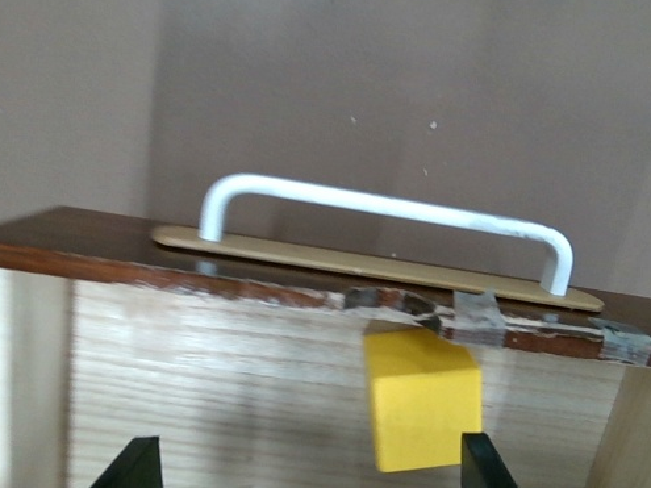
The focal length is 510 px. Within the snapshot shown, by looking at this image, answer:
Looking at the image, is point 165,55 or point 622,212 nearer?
point 165,55

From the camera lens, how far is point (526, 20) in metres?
0.334

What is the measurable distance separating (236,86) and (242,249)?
0.562ft

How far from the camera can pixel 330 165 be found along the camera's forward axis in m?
0.359

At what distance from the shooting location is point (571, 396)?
0.903 feet

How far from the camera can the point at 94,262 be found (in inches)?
7.11

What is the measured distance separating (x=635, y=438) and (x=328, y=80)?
0.280 m

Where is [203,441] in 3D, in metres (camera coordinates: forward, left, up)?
(0.275, 0.066, -0.107)

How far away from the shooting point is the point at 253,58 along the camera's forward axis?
1.110 feet

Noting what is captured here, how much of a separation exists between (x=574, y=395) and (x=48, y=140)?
36.8cm

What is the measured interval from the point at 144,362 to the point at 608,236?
0.336 metres

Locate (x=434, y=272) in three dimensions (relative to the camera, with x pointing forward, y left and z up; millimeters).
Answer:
(226, -49, -13)

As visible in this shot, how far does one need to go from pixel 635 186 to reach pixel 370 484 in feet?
0.936

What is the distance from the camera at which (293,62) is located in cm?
33.9

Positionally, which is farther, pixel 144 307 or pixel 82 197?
pixel 82 197

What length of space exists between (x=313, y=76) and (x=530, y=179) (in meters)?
0.171

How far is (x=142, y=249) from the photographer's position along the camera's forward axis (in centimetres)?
20.1

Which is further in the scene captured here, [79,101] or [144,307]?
[79,101]

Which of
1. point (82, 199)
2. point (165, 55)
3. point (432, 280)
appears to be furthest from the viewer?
point (82, 199)

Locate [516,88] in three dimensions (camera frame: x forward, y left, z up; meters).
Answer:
(0.346, -0.131, 0.107)

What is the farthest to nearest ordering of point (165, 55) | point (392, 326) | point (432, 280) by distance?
point (165, 55) > point (392, 326) > point (432, 280)

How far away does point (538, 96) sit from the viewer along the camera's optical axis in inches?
13.70

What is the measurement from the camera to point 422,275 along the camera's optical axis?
21.7 cm
